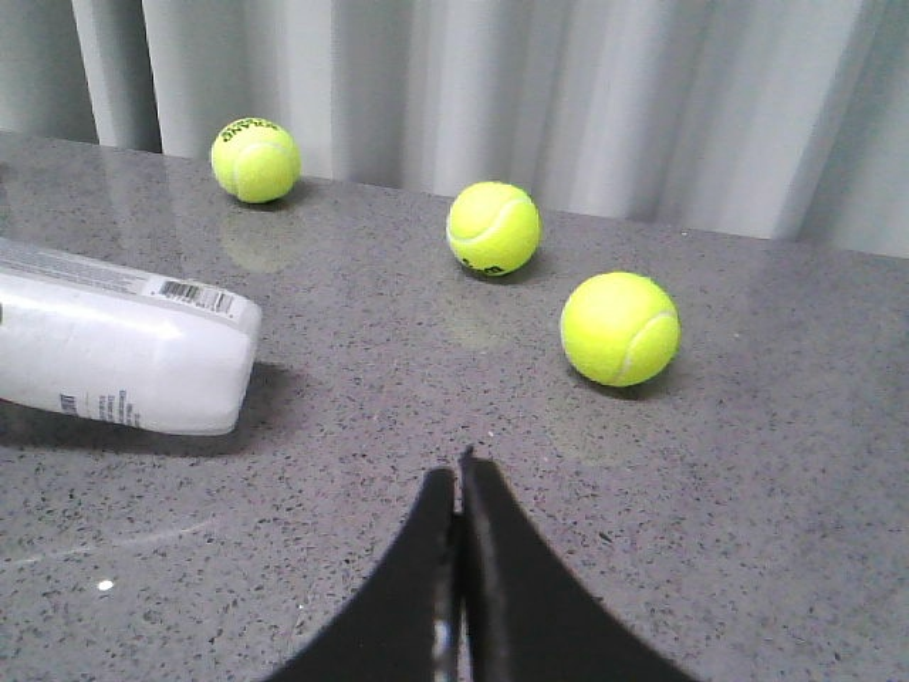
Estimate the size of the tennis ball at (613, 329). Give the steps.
Physical span: about 6.5 cm
Edge pixels: (561, 329), (679, 329)
Span in the image = 679 - 561 = 118 px
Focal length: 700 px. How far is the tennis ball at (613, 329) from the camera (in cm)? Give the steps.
Distance = focal length * physical span / span in the image = 700 * 6.5 / 118 = 38.6 cm
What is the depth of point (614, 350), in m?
0.384
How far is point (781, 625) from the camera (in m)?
0.294
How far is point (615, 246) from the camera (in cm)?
57.7
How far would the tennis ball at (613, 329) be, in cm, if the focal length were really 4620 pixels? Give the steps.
Distance = focal length * physical span / span in the image = 4620 * 6.5 / 118 = 254.5 cm
